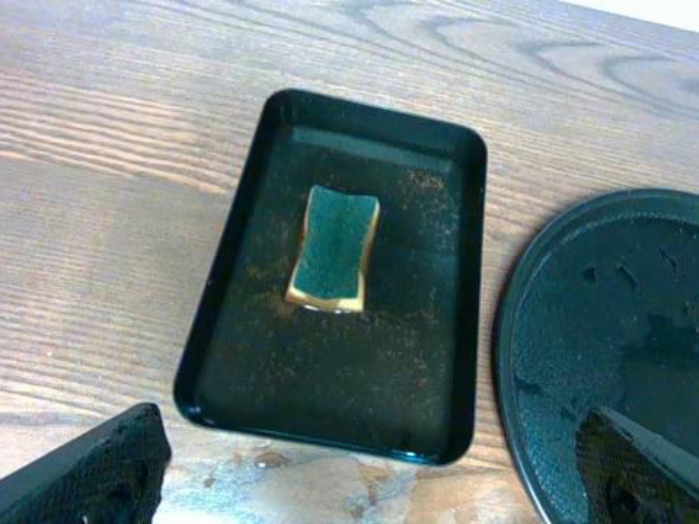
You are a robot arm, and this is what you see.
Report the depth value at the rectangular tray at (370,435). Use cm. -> It's roughly 31.9 cm from the lens.
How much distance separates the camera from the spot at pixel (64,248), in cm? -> I'd say 35.3 cm.
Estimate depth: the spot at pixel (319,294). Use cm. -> 33.3 cm or so.
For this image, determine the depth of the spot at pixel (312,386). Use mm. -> The depth is 329 mm.
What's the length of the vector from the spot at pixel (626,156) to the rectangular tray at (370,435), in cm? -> Roughly 37.0 cm in a straight line.
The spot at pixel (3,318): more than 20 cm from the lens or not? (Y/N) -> Y.
